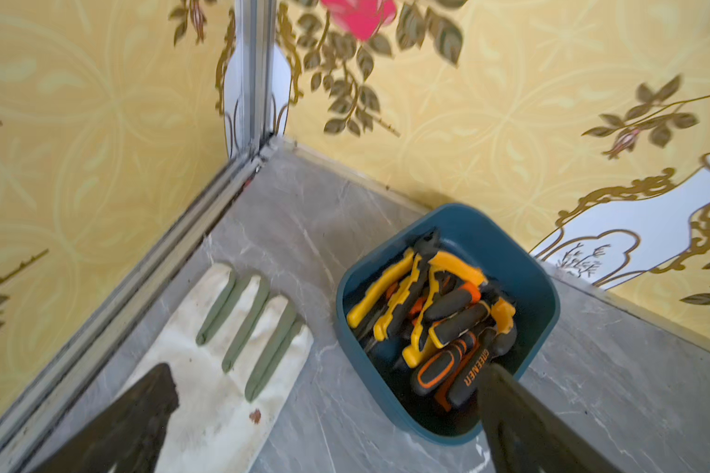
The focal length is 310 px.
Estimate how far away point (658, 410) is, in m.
0.36
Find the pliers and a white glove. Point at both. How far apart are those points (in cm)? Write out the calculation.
Pliers: at (419, 335), depth ~ 28.3 cm
White glove: at (221, 370), depth ~ 29.5 cm
Difference in the image plane ~ 18.7 cm
Depth difference = 29.5 - 28.3 = 1.2 cm
Straight-line distance = sqrt(difference in the image plane**2 + depth difference**2) = sqrt(18.7**2 + 1.2**2) = 18.7 cm
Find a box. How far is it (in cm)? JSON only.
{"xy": [551, 303], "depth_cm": 34.5}
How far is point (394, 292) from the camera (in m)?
0.35
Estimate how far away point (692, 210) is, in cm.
35.9
